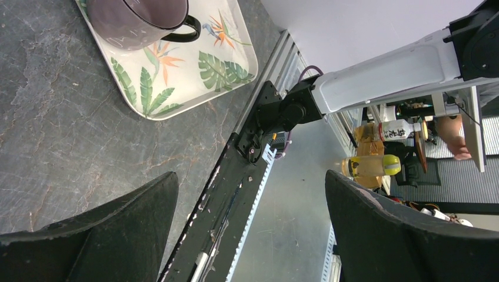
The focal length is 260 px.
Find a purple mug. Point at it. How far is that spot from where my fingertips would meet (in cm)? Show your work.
Where the fingertips would meet: at (250, 173), depth: about 14.9 cm
Purple mug: at (132, 23), depth: about 26.4 cm
Ahead = object depth - fingertip depth = 26.4 - 14.9 = 11.5 cm
Right of the fingertips: about -12.5 cm
Down from the fingertips: about -14.3 cm
Total distance = sqrt(ahead^2 + right^2 + down^2) = sqrt(11.5^2 + (-12.5)^2 + (-14.3)^2) = 22.2 cm
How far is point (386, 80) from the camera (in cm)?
36.7
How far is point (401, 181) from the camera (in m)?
3.049
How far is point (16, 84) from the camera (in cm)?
24.6
